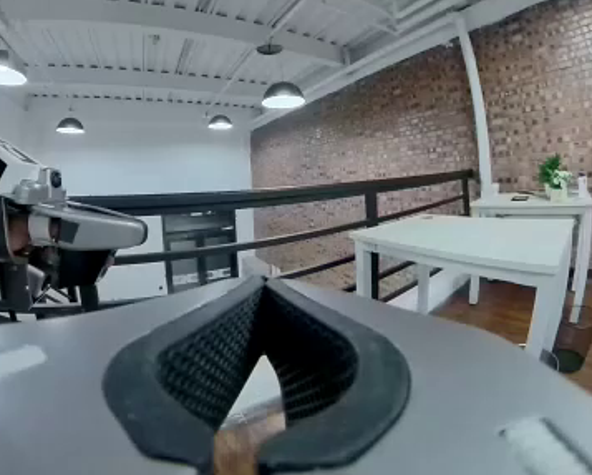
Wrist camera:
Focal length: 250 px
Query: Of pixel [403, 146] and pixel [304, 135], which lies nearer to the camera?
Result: Pixel [403, 146] sits closer.
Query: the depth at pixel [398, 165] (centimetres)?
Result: 256 centimetres from the camera.
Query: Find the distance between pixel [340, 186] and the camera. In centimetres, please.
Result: I'd say 116 centimetres.
